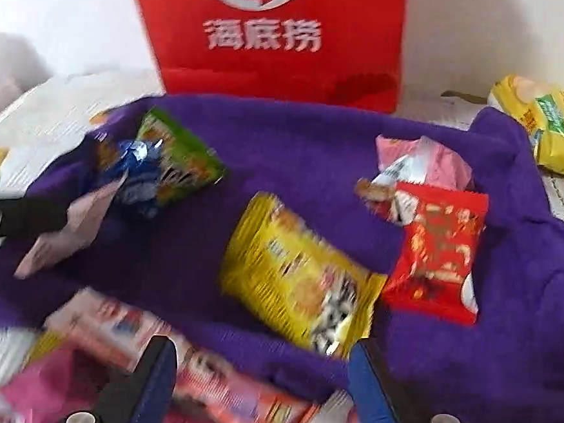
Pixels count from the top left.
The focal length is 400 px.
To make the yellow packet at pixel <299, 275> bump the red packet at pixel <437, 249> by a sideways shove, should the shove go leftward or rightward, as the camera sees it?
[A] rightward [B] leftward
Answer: [A] rightward
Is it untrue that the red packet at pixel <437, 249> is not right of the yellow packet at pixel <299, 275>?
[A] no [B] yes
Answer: [B] yes
